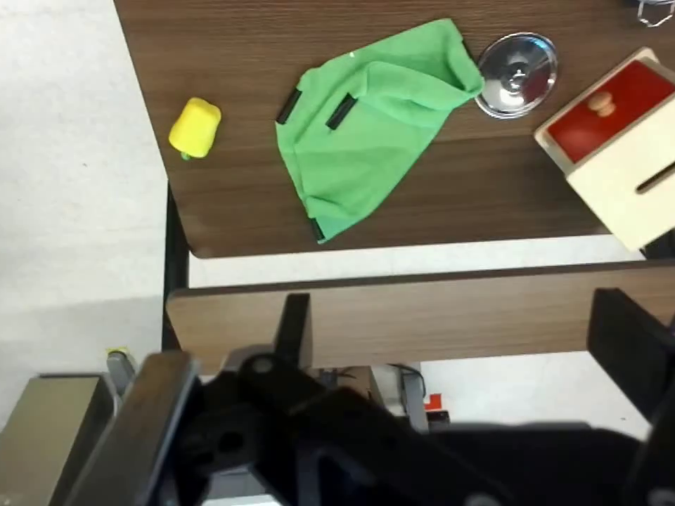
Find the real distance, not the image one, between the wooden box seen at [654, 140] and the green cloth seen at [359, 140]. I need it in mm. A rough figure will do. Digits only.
302
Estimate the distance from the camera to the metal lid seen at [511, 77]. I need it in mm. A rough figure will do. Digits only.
545
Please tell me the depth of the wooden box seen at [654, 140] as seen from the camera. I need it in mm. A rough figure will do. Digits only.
473
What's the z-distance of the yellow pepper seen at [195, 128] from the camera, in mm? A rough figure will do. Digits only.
549
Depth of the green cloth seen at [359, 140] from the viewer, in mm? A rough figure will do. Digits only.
595
